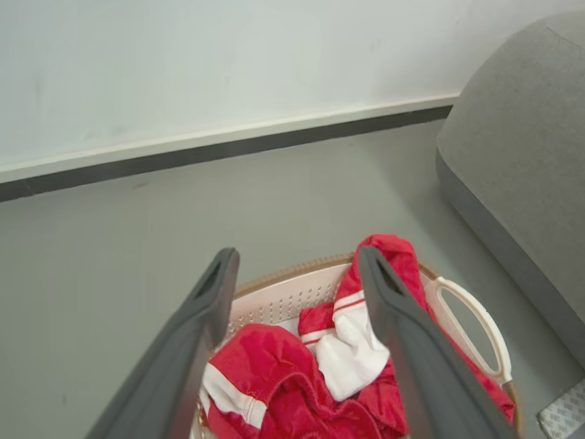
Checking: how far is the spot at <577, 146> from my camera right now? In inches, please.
13.0 inches
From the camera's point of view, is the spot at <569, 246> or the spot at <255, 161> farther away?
The spot at <255, 161>
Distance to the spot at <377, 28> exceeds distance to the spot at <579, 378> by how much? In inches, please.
5.2 inches
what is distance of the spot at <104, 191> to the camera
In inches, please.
22.3 inches
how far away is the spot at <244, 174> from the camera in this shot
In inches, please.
24.5 inches
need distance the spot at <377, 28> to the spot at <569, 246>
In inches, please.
18.4 inches
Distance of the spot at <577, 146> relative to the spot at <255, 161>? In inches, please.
20.5 inches
